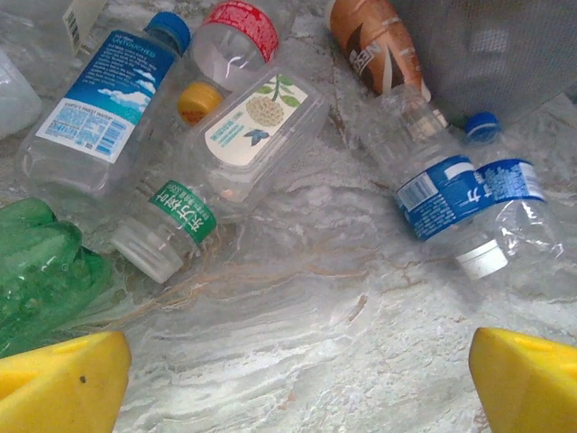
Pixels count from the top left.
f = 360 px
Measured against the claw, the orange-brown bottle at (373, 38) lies right.
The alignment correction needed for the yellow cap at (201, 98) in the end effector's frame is 64 millimeters to the left and 41 millimeters up.
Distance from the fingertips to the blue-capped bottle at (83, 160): 158 millimeters.
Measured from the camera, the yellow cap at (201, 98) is 236 millimeters away.
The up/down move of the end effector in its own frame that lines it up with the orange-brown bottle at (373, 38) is 81 millimeters up.
